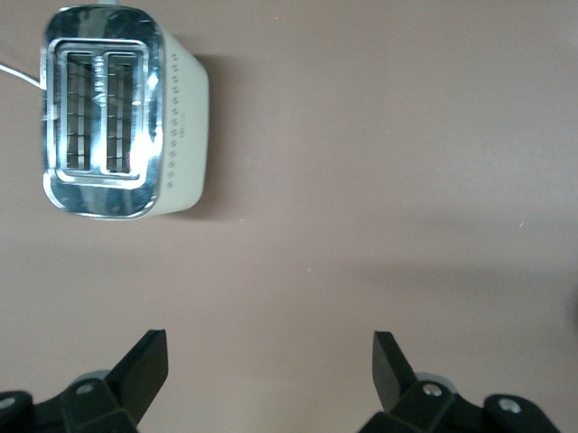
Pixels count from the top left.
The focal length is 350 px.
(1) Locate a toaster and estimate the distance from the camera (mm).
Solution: (118, 113), 444 mm
